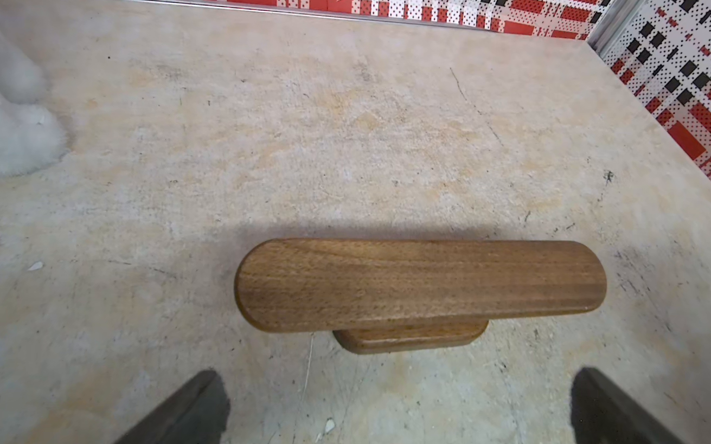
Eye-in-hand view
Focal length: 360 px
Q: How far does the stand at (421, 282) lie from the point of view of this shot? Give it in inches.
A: around 8.9in
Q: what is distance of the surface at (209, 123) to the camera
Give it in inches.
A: around 14.4in
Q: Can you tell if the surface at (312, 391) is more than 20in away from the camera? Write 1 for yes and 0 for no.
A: 0
